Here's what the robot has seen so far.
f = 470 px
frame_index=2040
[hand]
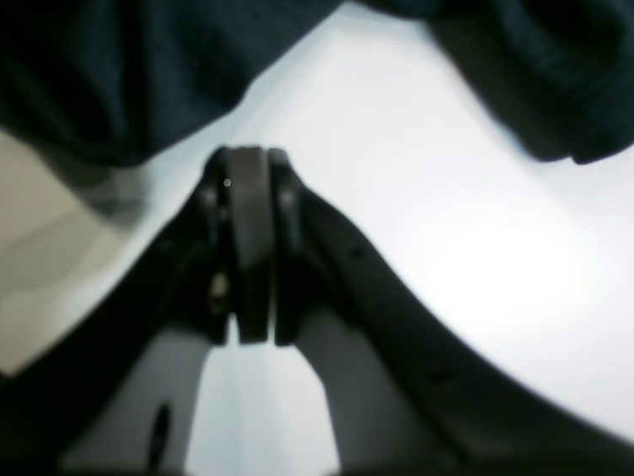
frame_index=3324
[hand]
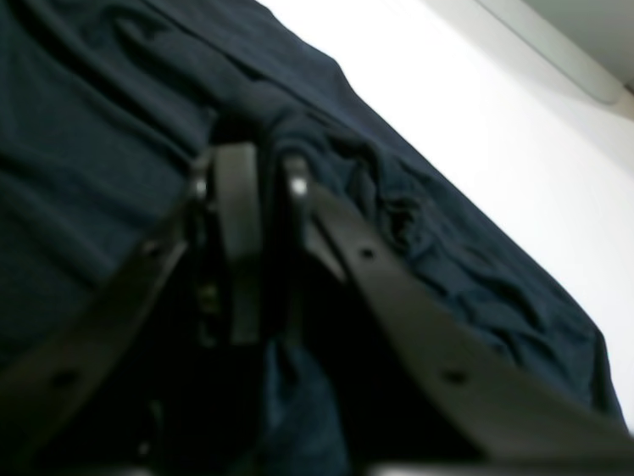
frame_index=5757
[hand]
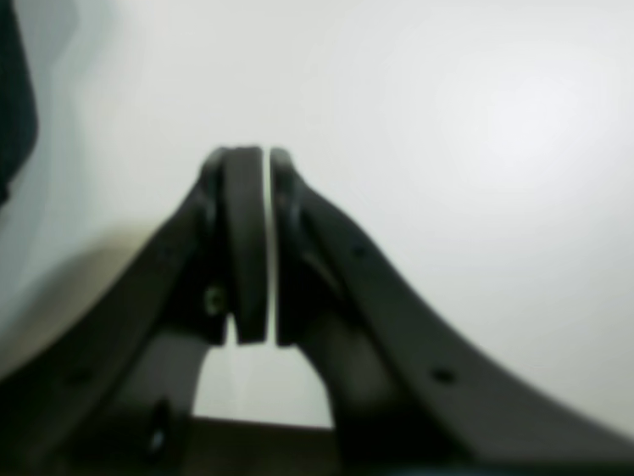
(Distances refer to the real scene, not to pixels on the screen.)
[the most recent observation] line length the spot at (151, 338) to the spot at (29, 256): 10.5 centimetres
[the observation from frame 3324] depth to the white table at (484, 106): 45.2 centimetres
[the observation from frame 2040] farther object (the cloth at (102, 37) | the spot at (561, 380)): the spot at (561, 380)
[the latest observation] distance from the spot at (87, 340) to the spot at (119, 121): 10.7 centimetres
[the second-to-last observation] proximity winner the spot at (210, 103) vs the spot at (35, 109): the spot at (35, 109)
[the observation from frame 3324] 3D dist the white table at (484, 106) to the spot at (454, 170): 9.5 centimetres
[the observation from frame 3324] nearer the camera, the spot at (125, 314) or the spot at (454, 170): the spot at (125, 314)
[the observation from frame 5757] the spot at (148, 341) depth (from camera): 6.3 centimetres
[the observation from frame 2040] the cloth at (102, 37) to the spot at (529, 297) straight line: 17.1 centimetres
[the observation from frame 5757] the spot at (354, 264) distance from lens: 8.1 centimetres
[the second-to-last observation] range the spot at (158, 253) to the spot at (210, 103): 26.7 centimetres
